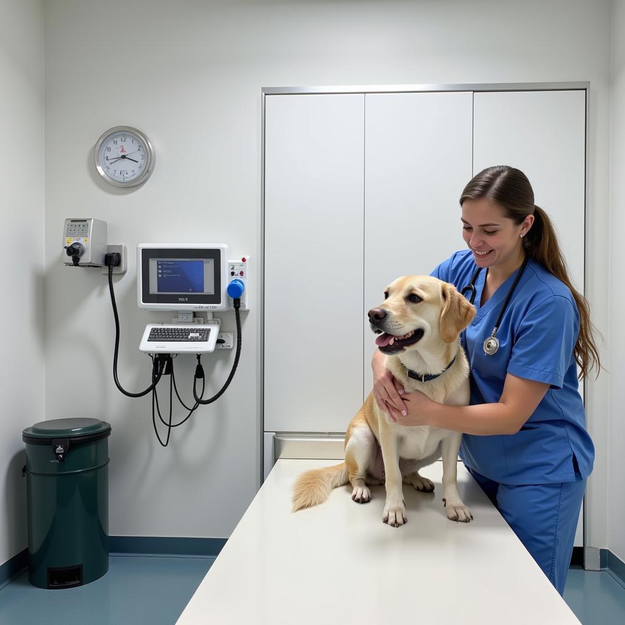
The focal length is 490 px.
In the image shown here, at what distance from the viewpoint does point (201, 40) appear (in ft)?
8.45

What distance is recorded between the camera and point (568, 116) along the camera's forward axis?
246 centimetres

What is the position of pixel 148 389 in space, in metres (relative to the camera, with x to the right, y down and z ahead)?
(-0.85, 0.40, 2.56)

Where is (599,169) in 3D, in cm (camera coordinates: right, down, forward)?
(145, -72, 249)

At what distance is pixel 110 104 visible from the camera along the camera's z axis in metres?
2.62

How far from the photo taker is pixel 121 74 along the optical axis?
261 cm

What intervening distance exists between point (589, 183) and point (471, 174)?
1.94 ft

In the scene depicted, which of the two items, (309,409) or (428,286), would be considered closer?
(428,286)

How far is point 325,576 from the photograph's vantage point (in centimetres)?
116

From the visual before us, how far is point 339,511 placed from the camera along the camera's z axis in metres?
1.55

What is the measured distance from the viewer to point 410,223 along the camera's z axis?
2525mm

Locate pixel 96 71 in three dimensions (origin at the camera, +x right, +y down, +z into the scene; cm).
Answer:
(-115, -128, 262)

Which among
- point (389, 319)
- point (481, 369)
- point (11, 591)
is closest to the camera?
point (389, 319)

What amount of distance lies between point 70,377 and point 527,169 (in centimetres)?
263

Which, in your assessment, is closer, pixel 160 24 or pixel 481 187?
pixel 481 187

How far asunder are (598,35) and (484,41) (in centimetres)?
56

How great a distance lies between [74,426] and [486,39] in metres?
2.81

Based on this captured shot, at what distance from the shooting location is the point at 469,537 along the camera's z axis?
4.45ft

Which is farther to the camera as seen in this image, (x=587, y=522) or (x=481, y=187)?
(x=587, y=522)

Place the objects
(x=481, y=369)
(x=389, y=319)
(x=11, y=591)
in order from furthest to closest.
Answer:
(x=11, y=591), (x=481, y=369), (x=389, y=319)

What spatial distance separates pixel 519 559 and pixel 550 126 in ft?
6.89

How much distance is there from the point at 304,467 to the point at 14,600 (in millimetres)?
1458

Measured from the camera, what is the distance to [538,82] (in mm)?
2479
